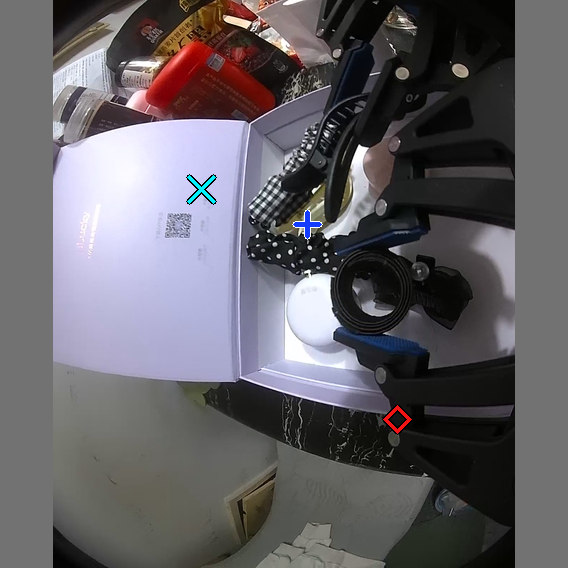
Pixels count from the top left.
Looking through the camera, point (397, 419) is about 6.6 cm away.
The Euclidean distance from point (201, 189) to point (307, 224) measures 8.4 cm.
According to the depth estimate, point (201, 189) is 14.3 cm from the camera.
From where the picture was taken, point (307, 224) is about 15.9 cm away.
